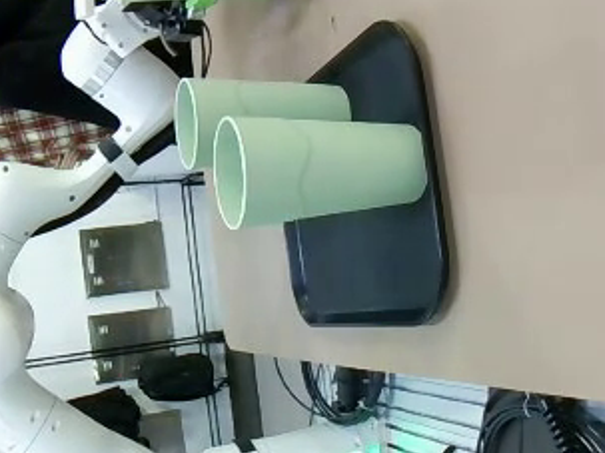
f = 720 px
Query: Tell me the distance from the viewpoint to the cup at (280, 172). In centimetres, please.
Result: 51.3 centimetres
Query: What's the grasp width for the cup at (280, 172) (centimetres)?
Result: 7.2 centimetres
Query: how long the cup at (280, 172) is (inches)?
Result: 6.7 inches
